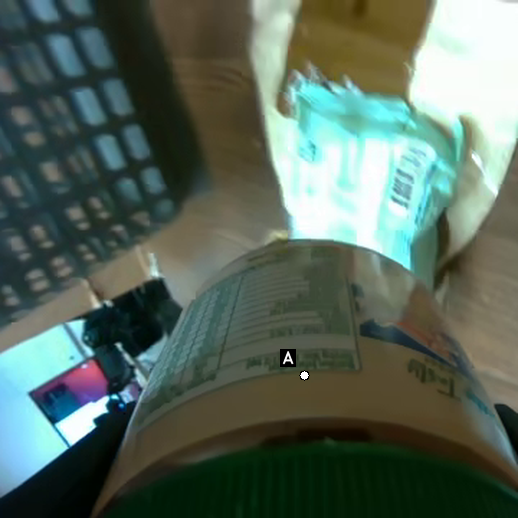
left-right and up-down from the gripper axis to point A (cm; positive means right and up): 0, 3
